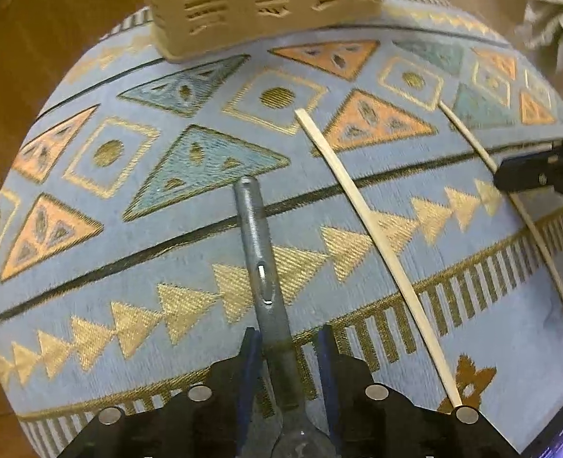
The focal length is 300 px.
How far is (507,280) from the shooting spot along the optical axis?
14.2cm

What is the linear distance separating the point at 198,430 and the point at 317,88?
178 mm

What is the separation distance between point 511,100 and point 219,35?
0.811 feet

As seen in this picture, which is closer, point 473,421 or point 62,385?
point 473,421

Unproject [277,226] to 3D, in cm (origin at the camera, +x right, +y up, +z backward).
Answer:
(-0.2, 0.1, -14.0)

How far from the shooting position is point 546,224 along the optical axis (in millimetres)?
158

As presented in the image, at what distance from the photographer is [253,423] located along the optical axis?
0.112m

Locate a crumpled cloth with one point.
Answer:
[549,23]

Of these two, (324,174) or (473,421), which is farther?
(324,174)

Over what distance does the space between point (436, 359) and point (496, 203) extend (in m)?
0.108

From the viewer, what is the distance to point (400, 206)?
0.486ft

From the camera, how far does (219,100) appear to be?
159 millimetres

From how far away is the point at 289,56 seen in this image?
0.175 meters

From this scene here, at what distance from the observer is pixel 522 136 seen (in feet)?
0.594

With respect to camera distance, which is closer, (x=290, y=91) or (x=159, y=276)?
(x=159, y=276)

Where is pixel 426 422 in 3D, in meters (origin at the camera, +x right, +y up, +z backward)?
(0.040, -0.052, -0.062)

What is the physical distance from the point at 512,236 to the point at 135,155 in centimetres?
23.1

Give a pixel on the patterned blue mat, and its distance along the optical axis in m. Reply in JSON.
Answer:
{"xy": [145, 282], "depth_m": 0.128}

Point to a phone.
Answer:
(554,457)

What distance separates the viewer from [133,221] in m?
0.136

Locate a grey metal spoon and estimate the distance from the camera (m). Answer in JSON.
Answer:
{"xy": [259, 252], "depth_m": 0.135}
